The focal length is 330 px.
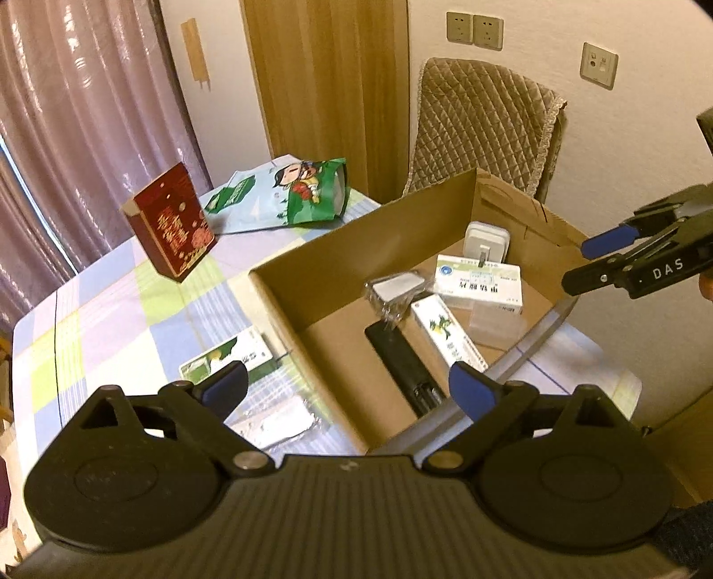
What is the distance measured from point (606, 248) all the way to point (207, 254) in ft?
1.829

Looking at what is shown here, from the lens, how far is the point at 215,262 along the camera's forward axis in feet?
1.702

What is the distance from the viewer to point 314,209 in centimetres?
52.3

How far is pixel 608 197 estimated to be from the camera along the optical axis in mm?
597

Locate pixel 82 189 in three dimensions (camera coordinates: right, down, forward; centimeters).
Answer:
(-115.7, -41.3, 105.0)

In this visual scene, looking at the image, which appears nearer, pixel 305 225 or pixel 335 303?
pixel 335 303

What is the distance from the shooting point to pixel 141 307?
464mm

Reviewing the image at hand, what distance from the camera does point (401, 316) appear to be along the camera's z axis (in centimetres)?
39.7

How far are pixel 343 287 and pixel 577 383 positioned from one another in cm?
31.9

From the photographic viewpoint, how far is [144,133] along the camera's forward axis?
3.670 ft

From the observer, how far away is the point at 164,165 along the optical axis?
1.269m

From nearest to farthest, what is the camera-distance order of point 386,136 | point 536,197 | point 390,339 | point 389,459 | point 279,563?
point 279,563
point 389,459
point 390,339
point 536,197
point 386,136

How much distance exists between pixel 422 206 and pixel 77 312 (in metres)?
0.623

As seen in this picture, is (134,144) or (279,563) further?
(134,144)

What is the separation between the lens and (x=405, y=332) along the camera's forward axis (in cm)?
40.1

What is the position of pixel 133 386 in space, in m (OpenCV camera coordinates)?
(-0.296, 0.141, 0.372)

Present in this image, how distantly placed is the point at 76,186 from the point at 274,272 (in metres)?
1.359

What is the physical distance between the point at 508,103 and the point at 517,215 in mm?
447

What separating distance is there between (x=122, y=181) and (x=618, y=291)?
6.131ft

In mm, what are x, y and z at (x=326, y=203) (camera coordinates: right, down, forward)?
(-36, -128, 517)

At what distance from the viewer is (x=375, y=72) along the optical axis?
0.791 metres

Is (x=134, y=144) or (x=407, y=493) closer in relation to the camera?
(x=407, y=493)

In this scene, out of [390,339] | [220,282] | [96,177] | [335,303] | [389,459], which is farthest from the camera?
[96,177]
